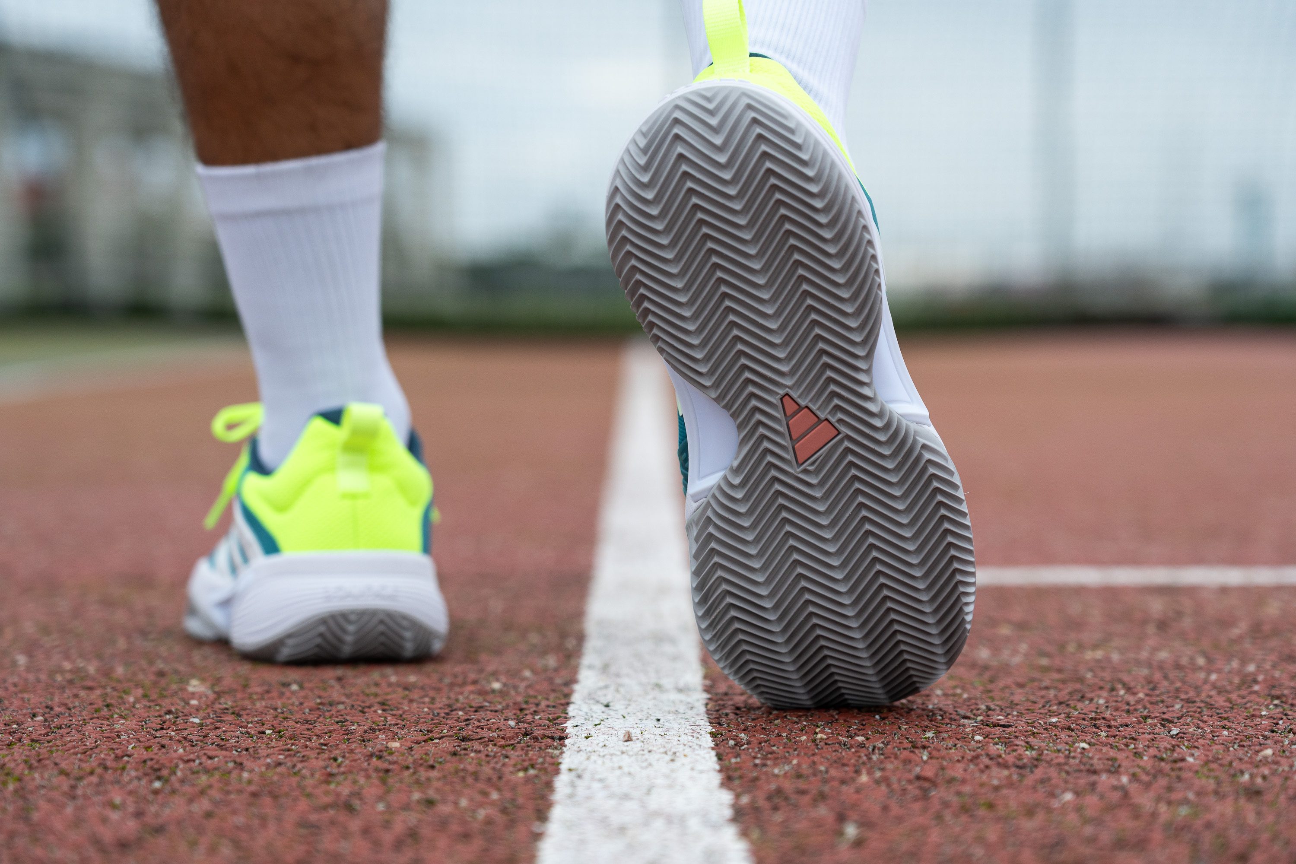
> Work out whether the yellow lace loop located at column 230, row 434 or the white midsole located at column 314, row 592 is the more distant one. Answer in JSON.
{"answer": "yellow lace loop"}
> The ribbed sock cuff located at column 294, row 183 — real length? Report lengths in centimeters. Answer in JSON.
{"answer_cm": 7.9}
> Which is nearer to us in this shot, the white crew sock located at column 307, row 284 or the shoe outsole located at column 809, row 336? Answer in JSON.
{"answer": "shoe outsole"}
> the neon yellow tennis shoe located at column 322, row 545 how wide
Report lengths in centimeters. Answer in JSON.
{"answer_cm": 10.3}
